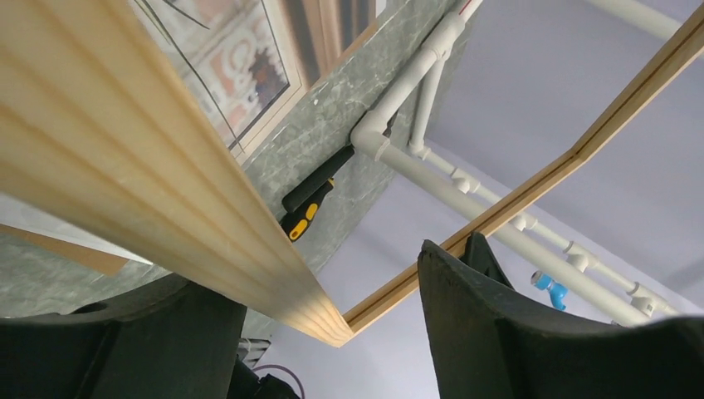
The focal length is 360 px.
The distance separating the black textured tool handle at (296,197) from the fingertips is 10.8 inches.
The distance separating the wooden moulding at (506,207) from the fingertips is 10.3 inches.
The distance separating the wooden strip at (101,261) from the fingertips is 6.6 inches.
